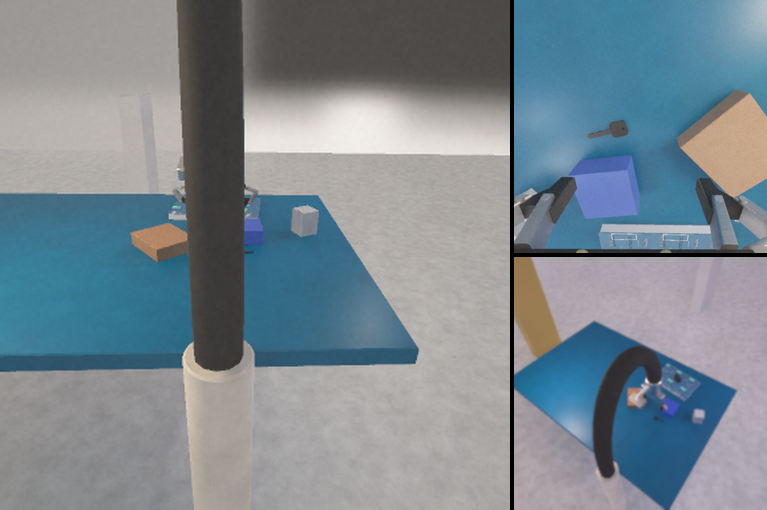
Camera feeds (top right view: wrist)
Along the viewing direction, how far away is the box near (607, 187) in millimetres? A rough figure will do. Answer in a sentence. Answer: In this image, the depth of the box near (607, 187) is roughly 191 mm.
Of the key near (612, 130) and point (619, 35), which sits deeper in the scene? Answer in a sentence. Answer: In this photo, of the key near (612, 130) and point (619, 35), the more distant one is the key near (612, 130).
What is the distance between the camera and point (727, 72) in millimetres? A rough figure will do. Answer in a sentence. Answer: Measured from the camera, point (727, 72) is 159 mm away.
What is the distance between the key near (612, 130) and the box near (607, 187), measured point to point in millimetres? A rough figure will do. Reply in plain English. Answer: Straight-line distance, the key near (612, 130) to the box near (607, 187): 72 mm.
